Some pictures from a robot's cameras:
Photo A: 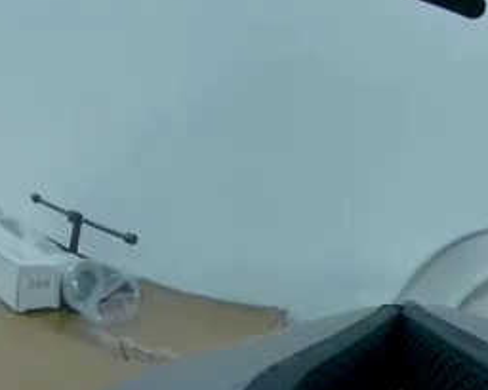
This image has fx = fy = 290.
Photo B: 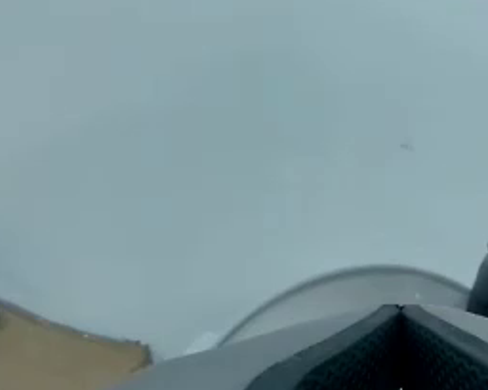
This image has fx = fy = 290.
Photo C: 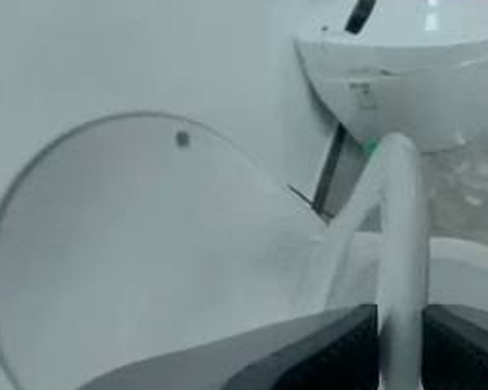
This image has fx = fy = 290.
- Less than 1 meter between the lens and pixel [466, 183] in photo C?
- yes
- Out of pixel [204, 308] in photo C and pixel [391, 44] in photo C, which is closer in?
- pixel [204, 308] in photo C
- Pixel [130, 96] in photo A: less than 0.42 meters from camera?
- no
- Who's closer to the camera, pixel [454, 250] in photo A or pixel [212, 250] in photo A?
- pixel [454, 250] in photo A
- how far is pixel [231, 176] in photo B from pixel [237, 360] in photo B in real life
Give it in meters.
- 0.414 meters
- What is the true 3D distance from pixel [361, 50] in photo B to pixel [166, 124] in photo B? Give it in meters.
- 0.399 meters
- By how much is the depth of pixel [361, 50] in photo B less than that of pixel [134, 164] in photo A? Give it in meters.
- 0.087 meters
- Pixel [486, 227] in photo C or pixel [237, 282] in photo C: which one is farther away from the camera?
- pixel [486, 227] in photo C
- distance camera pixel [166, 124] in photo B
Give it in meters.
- 0.515 meters
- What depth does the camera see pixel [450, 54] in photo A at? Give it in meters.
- 0.493 meters
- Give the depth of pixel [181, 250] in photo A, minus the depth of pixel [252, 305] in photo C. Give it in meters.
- 0.150 meters
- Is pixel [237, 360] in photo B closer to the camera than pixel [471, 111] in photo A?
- yes
